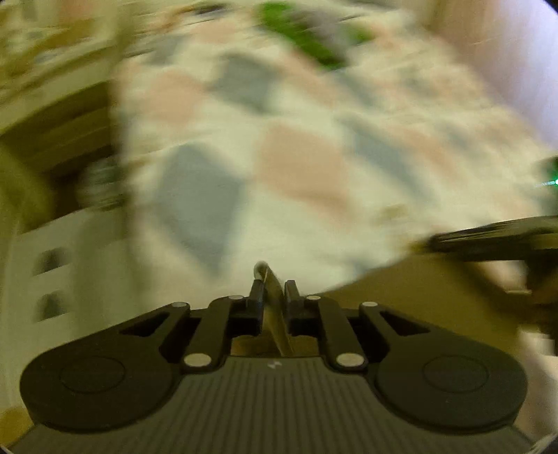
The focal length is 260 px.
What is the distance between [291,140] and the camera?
1.156ft

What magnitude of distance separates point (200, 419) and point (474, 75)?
1.44m

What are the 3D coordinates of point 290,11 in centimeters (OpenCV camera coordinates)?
(4.4, -58.0, 55.5)

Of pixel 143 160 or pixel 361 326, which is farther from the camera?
pixel 143 160

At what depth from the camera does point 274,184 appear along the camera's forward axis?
0.30 meters

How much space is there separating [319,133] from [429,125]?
31.1 centimetres

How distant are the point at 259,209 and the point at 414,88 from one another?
619 mm

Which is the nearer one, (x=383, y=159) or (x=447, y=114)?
(x=383, y=159)

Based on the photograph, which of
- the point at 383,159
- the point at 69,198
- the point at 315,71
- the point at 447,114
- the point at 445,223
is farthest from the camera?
the point at 69,198

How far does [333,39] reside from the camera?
459 mm

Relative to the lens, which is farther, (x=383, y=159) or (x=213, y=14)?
(x=213, y=14)

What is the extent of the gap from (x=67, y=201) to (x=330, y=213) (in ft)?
4.07

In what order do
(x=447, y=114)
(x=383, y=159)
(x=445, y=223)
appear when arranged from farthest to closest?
1. (x=447, y=114)
2. (x=383, y=159)
3. (x=445, y=223)

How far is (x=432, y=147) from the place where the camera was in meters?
0.42

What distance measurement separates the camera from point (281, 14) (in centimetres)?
55.0

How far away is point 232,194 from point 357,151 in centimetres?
19.6

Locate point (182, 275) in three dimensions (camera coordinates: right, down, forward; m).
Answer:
(-0.089, 0.056, 0.232)

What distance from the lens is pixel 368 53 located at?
1.888 feet

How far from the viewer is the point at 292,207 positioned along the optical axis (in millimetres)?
287

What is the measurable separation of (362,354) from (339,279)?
18.4 cm

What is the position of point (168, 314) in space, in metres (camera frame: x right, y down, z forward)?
(-0.038, 0.035, 0.083)

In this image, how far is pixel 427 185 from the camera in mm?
342

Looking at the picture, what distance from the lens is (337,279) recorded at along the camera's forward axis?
0.783 feet
